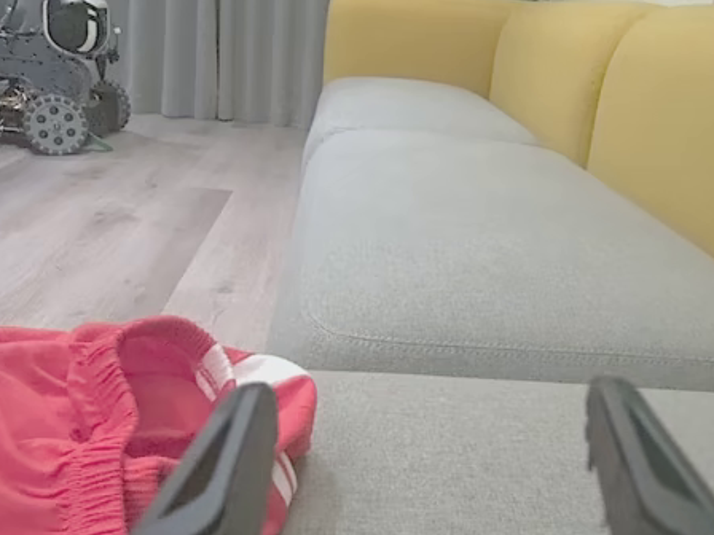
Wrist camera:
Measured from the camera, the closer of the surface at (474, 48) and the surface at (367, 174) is the surface at (367, 174).
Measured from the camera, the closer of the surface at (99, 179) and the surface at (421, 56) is the surface at (99, 179).
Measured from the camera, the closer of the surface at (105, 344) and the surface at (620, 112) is the surface at (105, 344).
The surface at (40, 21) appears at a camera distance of 2.87 meters.
